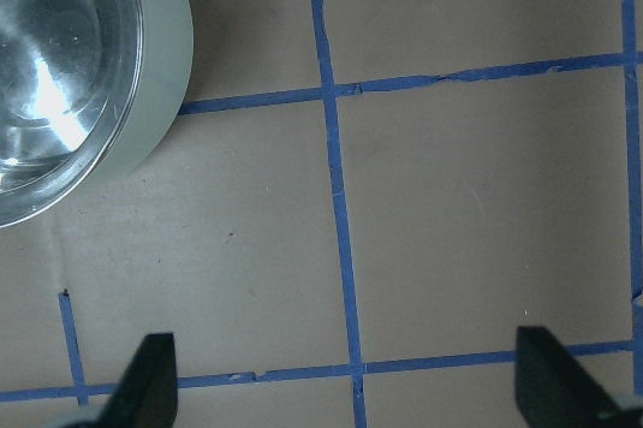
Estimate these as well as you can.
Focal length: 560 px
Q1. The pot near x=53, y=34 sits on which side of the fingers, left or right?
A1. left

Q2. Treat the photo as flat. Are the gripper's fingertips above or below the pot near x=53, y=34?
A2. below

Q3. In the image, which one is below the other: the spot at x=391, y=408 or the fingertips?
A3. the spot at x=391, y=408

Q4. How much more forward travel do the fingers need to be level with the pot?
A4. about 0.258 m

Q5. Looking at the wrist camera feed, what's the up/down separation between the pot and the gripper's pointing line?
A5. up: 0.106 m

